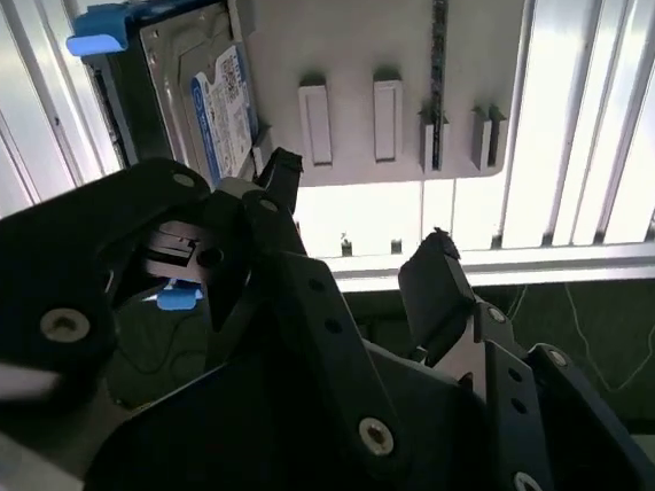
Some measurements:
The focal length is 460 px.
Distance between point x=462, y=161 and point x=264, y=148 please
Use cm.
13.7
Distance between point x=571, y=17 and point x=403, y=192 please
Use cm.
15.2
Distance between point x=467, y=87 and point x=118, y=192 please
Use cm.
25.5
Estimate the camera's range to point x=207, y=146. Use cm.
19.7
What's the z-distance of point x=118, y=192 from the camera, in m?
0.089
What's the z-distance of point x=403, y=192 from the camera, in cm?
34.0
